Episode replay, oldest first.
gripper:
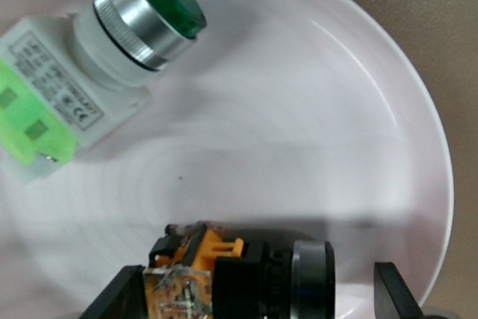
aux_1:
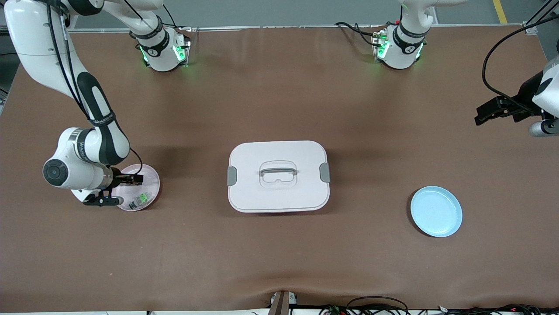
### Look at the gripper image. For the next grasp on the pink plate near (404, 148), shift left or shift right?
right

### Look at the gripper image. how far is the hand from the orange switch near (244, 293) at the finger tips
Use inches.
1.2 inches

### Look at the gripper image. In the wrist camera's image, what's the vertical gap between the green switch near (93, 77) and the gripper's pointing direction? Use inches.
3.2 inches up

